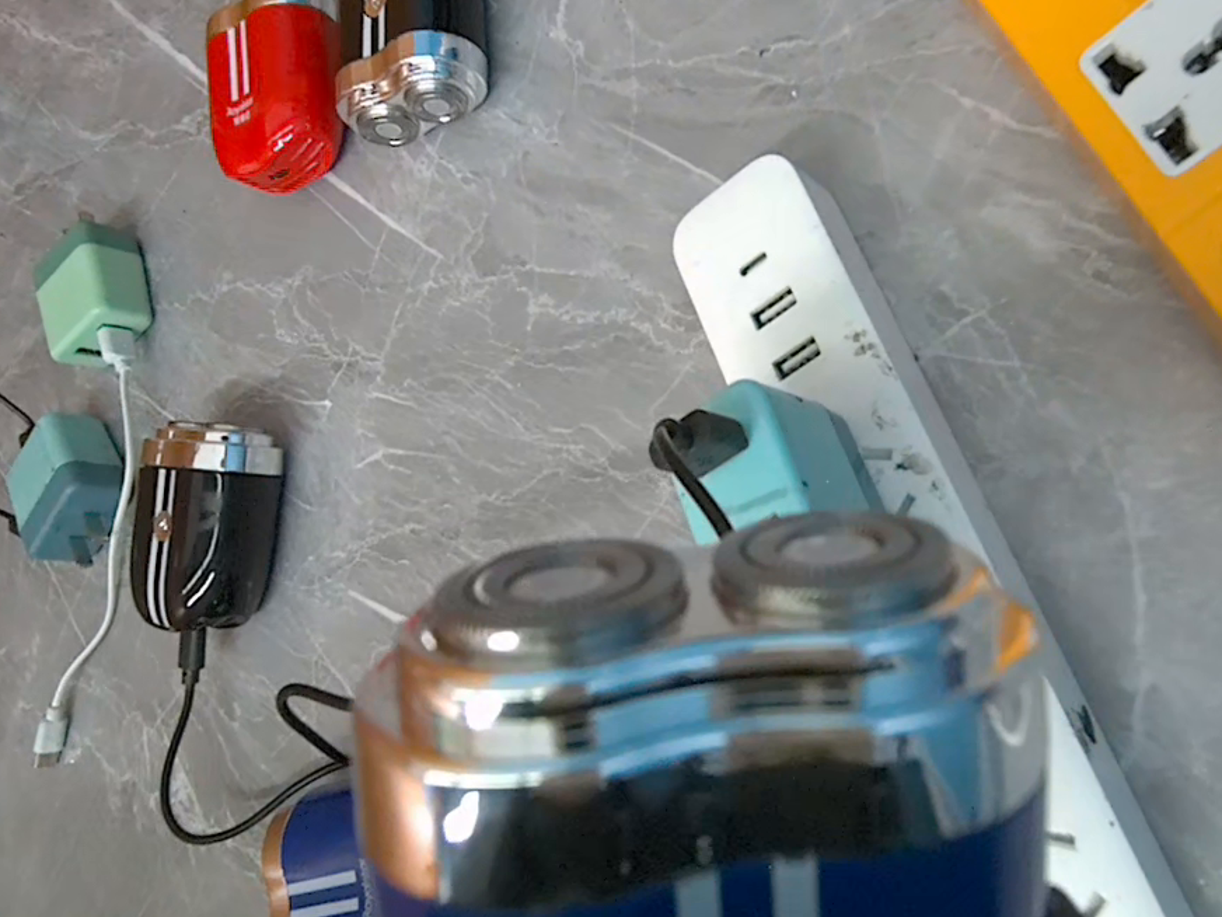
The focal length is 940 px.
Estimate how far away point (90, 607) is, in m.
0.41
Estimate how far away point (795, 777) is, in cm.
6.7
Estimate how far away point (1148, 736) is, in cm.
20.7
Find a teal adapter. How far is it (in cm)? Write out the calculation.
Location: (90, 276)
Edge pixels: (39, 301), (146, 280)
Size in pixels = sqrt((146 - 39)**2 + (301 - 280)**2) = 109 px
True size ~ 4.5 cm
Depth = focal length * true size / size in pixels = 940 * 4.5 / 109 = 38.8 cm
